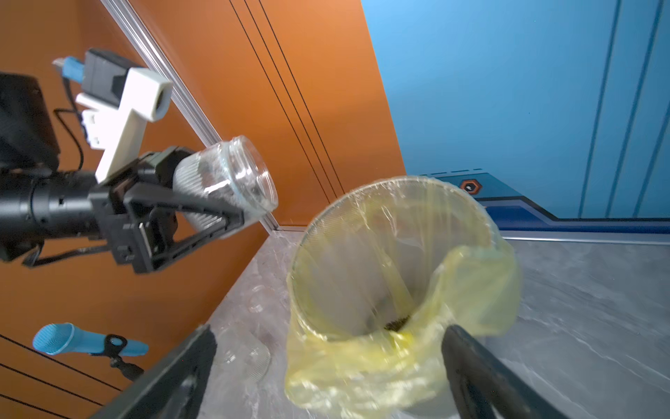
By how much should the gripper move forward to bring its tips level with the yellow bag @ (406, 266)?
276 millimetres
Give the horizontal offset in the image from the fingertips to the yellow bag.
Right by 140 millimetres
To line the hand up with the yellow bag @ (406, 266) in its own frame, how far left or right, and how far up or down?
Right by 140 millimetres, then down by 200 millimetres
